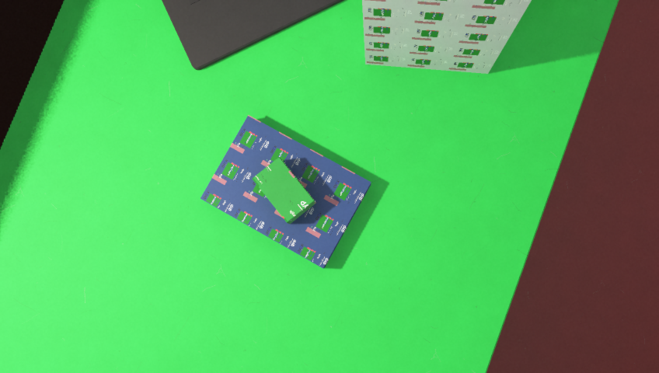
Looking through the camera, the box seen at (284, 190) is about 92.2 centimeters away.
When the spot at (614, 293) and the spot at (443, 87) are compared by camera distance, the farther is the spot at (614, 293).
The book seen at (310, 170) appears at a camera distance of 95.7 centimeters.
The z-distance from the camera to the spot at (335, 200) is 94.9 centimeters.
The spot at (478, 43) and the book seen at (310, 170) are 28.6 centimeters apart.
